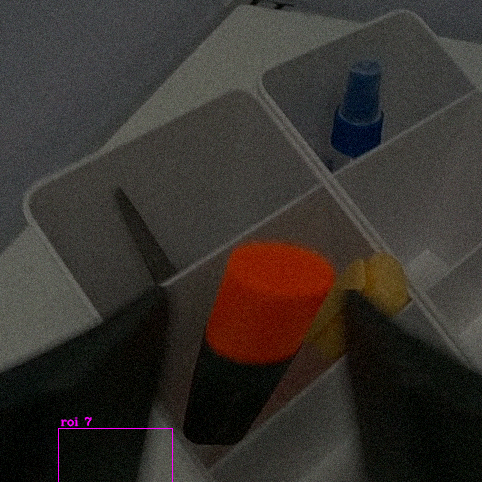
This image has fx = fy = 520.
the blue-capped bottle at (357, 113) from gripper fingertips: 4 inches
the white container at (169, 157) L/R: Left
